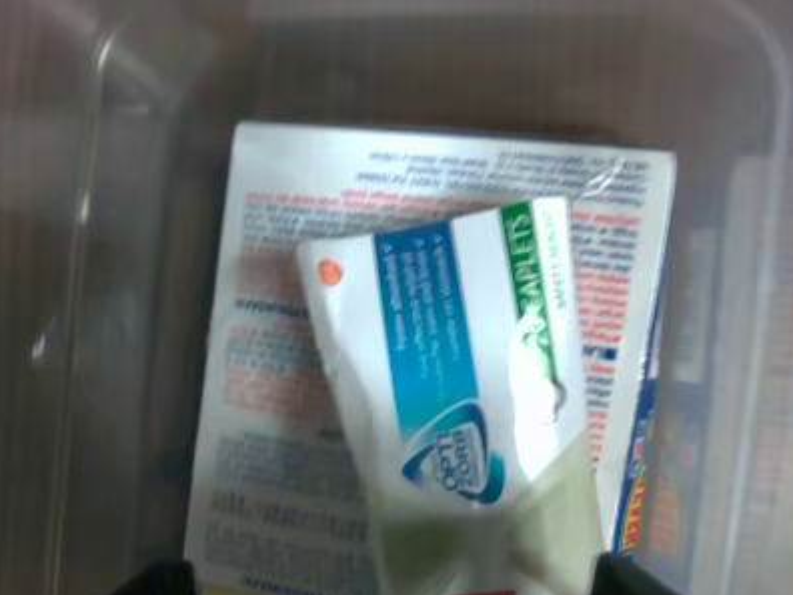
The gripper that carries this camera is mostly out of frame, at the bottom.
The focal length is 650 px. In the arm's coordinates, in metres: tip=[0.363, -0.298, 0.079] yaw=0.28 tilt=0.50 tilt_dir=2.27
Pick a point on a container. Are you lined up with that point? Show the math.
Container: at (85, 95)
Going straight down, the gripper lands at: (397, 546)
Gap right in the picture ≈ -0.114 m
Gap up in the picture ≈ 0.114 m
Picture right, in the arm's axes = (cos(yaw), sin(yaw)) = (cos(0.28), sin(0.28)) = (0.961, 0.276)
Picture up, in the arm's axes = (-sin(yaw), cos(yaw)) = (-0.276, 0.961)
Move = gap right × picture right + gap up × picture up = -0.114 × (0.961, 0.276) + 0.114 × (-0.276, 0.961) = (-0.141, 0.078) m
Goal = tip + move = (0.363, -0.298) + (-0.141, 0.078) = (0.222, -0.220) m
Length of the move = √((-0.141)² + 0.078²) = 0.161 m
Lined up (within 0.02 m)? 0.161 ≥ 0.02, so no
